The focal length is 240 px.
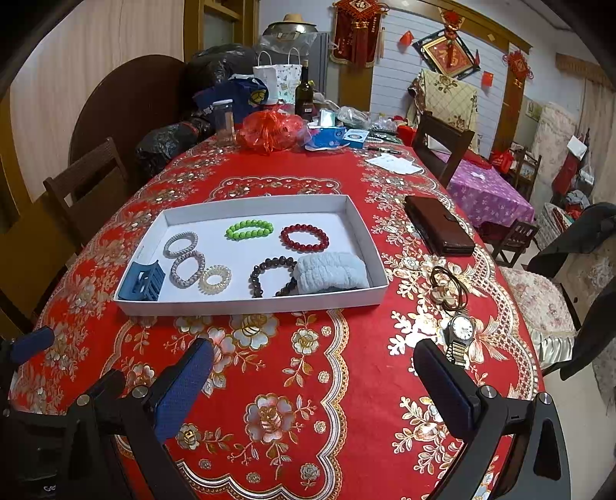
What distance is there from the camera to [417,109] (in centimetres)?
200.0

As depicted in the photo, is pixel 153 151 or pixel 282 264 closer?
pixel 282 264

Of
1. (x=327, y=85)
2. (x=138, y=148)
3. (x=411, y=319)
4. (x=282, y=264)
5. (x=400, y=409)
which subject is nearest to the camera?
(x=400, y=409)

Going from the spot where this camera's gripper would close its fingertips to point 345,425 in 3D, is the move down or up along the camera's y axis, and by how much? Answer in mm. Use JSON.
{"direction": "down", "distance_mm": 100}

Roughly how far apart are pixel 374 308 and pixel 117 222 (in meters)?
0.565

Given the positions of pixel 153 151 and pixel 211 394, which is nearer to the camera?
pixel 211 394

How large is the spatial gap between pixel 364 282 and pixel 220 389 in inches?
7.27

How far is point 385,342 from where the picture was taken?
0.240 m

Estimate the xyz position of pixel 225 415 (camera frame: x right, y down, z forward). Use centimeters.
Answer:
(-7.8, 13.2, 18.1)

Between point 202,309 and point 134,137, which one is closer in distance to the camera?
point 202,309

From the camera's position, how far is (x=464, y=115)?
1.898 meters

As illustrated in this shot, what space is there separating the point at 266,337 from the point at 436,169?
784 millimetres

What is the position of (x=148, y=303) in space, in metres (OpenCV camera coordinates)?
(-0.187, 0.035, 0.228)

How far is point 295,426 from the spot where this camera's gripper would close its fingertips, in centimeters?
11.2

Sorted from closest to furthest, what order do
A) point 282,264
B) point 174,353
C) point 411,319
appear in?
point 174,353 → point 411,319 → point 282,264

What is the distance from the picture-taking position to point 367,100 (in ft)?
6.893

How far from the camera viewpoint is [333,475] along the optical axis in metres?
0.146

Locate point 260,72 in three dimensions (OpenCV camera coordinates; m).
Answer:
(-0.221, -0.903, 0.767)

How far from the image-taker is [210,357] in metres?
0.106

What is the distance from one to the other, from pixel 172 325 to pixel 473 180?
2.162 m

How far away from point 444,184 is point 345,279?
64.9 cm

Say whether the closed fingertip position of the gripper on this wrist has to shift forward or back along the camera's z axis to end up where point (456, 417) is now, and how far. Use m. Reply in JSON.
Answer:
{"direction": "back", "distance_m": 0.068}

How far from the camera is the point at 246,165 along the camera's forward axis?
58.3 centimetres

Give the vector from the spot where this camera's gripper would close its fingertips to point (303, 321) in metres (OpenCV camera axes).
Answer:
(-0.008, 0.017, 0.128)

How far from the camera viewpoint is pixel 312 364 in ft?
0.732

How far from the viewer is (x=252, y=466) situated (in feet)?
0.490

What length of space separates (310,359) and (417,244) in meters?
0.256
